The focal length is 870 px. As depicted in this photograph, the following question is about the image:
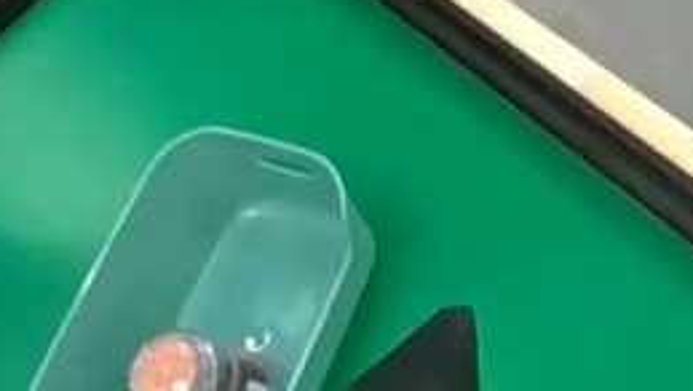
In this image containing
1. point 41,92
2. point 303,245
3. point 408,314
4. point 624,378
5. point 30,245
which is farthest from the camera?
point 41,92

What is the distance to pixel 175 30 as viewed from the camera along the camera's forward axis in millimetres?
548

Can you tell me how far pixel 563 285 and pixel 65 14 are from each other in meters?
0.376

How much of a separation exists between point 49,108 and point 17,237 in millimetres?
82

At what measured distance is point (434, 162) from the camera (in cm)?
43.3

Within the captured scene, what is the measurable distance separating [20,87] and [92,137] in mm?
76

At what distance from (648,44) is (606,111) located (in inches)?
41.78

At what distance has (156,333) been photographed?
17.23 inches

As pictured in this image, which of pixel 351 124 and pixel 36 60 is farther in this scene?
pixel 36 60

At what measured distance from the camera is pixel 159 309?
0.437 meters

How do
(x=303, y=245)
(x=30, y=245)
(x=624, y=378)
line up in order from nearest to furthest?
(x=624, y=378), (x=303, y=245), (x=30, y=245)

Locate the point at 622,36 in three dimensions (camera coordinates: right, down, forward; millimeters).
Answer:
(454, -265, 1387)

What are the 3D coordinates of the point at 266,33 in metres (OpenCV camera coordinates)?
(-0.042, -0.092, 0.516)

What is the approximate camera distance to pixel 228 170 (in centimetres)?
43.4

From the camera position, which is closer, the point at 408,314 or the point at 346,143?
the point at 408,314

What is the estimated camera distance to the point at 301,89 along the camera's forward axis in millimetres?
488

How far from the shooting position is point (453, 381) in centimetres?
8.3

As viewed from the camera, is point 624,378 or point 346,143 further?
point 346,143

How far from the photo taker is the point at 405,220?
42.6 cm

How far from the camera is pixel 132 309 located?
0.426m

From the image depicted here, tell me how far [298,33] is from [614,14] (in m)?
1.042

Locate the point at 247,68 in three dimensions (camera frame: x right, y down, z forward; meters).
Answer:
(-0.052, -0.071, 0.510)

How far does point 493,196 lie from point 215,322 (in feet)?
0.483
